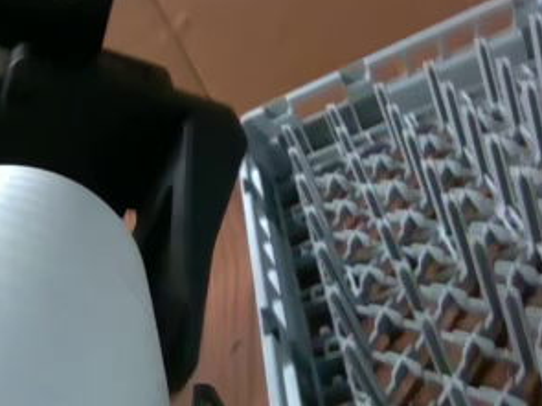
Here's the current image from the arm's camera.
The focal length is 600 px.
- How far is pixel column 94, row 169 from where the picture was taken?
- 17.0 cm from the camera.
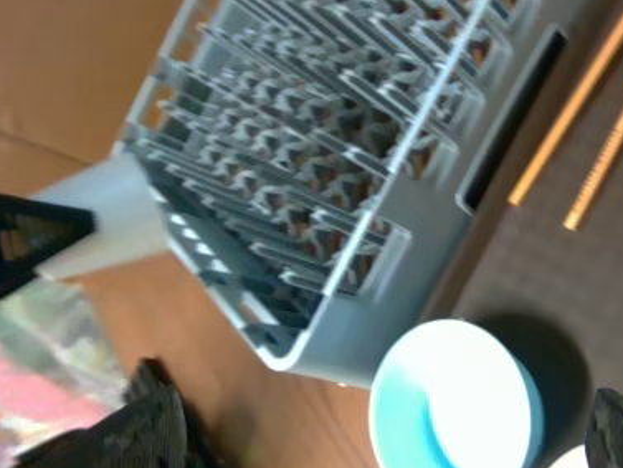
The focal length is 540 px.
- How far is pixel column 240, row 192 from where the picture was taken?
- 64.0 cm from the camera.
